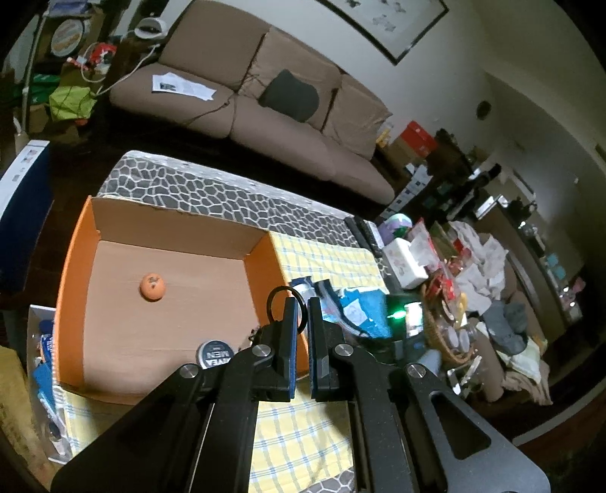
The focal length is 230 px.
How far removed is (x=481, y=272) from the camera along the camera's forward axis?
1.304 metres

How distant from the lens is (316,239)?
63.6 centimetres

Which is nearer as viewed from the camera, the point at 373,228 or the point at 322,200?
the point at 373,228

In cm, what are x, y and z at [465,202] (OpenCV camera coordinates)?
(229.0, -58.4, 264.5)

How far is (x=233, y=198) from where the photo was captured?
21.14 inches

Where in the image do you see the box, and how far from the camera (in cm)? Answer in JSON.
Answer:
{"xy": [261, 261], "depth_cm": 38.8}

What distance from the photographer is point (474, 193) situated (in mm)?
2581

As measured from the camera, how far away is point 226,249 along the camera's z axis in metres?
0.391

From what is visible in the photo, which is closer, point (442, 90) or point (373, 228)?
point (373, 228)

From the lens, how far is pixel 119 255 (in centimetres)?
28.1

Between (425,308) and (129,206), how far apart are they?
2.510 ft

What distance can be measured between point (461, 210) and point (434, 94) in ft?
5.483

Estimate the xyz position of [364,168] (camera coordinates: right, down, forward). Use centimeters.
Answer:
(44.5, -53.2, 153.8)

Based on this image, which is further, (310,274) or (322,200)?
(322,200)

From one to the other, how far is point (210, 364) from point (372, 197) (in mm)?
1459

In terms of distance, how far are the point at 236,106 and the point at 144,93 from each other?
0.477 meters

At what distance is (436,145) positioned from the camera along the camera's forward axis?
1995 mm

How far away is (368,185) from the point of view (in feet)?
4.739

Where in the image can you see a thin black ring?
[274,303]

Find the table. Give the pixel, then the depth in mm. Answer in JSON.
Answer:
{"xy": [212, 189], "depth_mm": 513}
